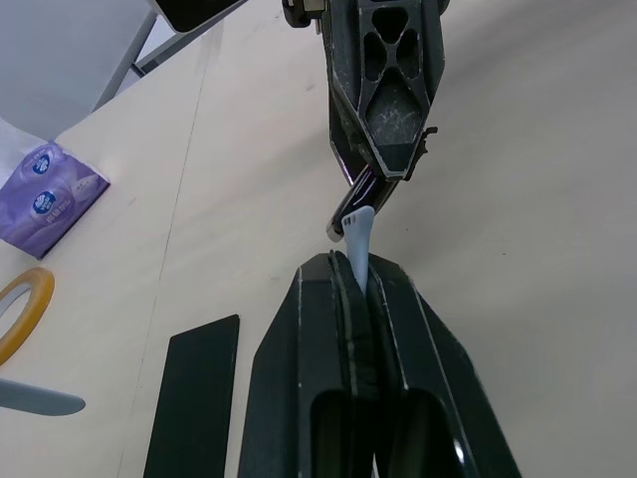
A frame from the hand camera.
### Compare the depth of the point at (48,318) and the point at (629,141); which is closer to the camera?
the point at (629,141)

### Quick one: depth of the point at (37,356)? Report lengths in millimetres. No need to be exact. Spell it out.
three hundred thirty millimetres

### How far back from the lens is the point at (117,221)? Report lengths in millimetres. No need to be exact. Spell it out.
three hundred ninety-four millimetres

### how far away is the point at (304,85) from the camera in this shot
Report lengths in millimetres. No need to be exact. Spell it out.
three hundred fifty millimetres

